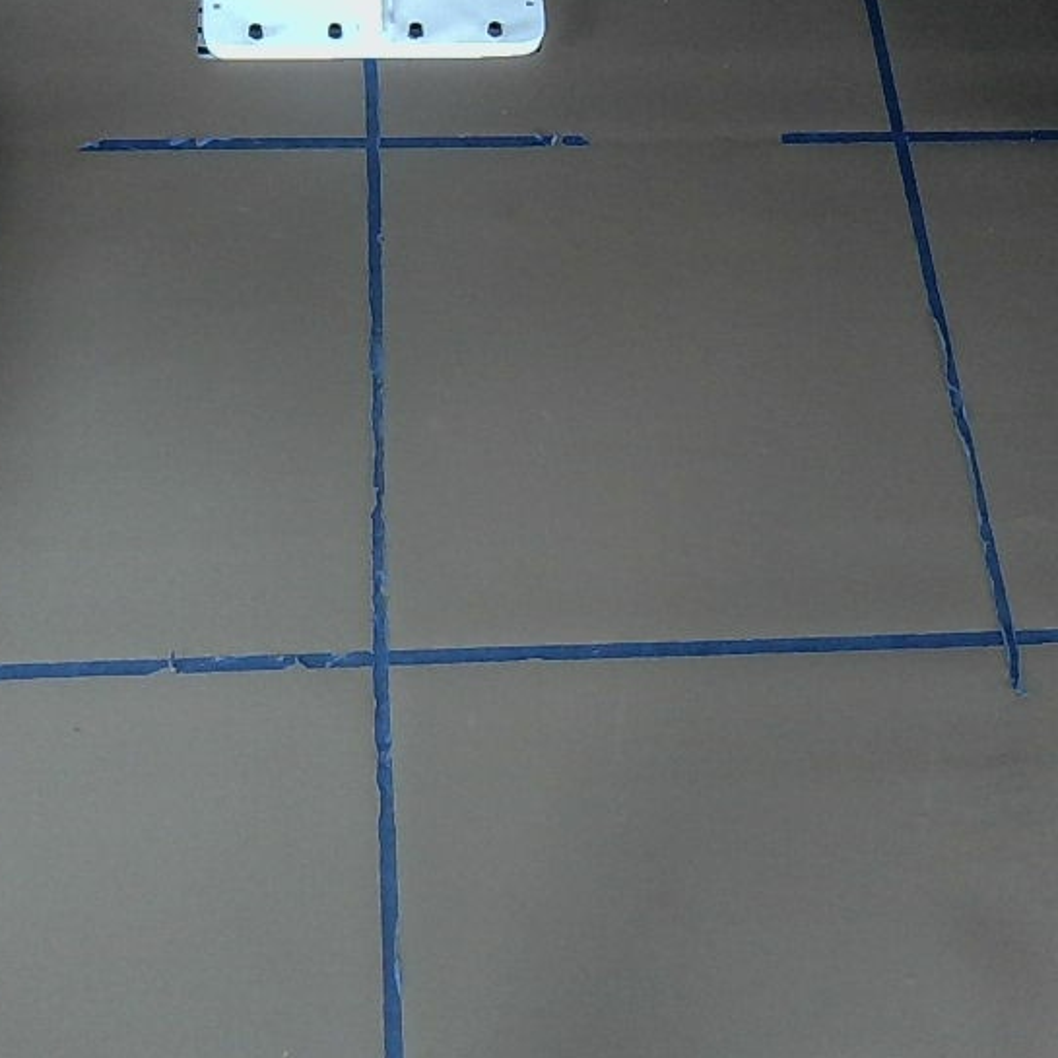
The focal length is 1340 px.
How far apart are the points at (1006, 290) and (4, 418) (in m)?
0.706
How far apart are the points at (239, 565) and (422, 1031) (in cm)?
30.1
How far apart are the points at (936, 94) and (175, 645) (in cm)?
70.9
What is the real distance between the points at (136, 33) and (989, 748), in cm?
79.0
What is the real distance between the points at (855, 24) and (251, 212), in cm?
50.2
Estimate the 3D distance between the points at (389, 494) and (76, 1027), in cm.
36.5
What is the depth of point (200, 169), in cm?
97.5
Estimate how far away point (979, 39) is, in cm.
106.5
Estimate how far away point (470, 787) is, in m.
0.805
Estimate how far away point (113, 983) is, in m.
0.750
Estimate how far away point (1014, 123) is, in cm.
102.7
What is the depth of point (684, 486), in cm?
89.1
